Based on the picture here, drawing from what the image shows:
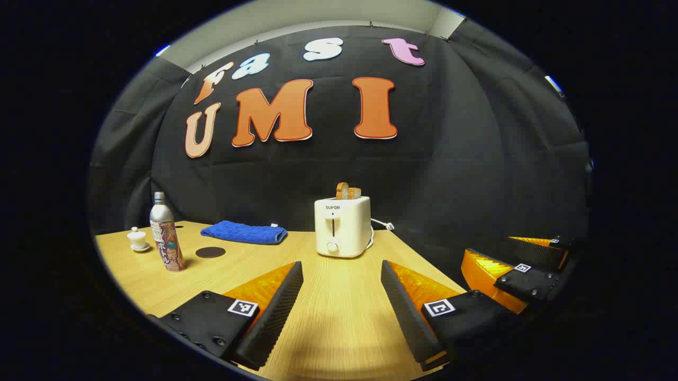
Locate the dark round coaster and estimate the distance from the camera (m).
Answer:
[210, 252], 0.361 m

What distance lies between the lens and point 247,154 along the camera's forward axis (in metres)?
0.61

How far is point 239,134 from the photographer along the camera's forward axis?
593mm

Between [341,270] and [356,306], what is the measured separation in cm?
13.5

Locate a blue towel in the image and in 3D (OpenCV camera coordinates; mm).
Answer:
(243, 233), at (-342, 160, 526)

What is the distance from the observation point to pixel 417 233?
2.040ft

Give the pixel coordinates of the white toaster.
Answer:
(342, 226)

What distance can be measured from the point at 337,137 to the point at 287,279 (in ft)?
1.88

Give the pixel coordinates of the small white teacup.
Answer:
(137, 239)

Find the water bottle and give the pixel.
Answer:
(166, 234)

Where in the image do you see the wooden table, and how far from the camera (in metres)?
[339,317], 0.184 metres

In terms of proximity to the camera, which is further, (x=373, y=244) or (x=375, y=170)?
(x=375, y=170)

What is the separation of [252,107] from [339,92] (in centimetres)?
37.2

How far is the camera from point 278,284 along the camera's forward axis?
0.327 feet

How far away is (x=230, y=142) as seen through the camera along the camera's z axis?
0.61 metres

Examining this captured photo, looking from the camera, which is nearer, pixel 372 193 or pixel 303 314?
pixel 303 314

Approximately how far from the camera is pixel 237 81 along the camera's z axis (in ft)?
1.84

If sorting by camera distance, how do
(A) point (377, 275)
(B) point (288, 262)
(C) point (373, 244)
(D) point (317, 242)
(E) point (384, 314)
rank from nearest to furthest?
(E) point (384, 314), (A) point (377, 275), (B) point (288, 262), (D) point (317, 242), (C) point (373, 244)

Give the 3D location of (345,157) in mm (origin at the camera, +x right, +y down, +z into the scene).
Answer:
(20, -151, 605)

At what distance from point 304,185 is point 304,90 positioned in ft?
1.45

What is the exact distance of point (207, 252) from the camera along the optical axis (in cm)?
35.8

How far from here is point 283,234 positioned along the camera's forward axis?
1.876ft

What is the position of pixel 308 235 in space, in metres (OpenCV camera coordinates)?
(-0.119, 0.177, 0.614)
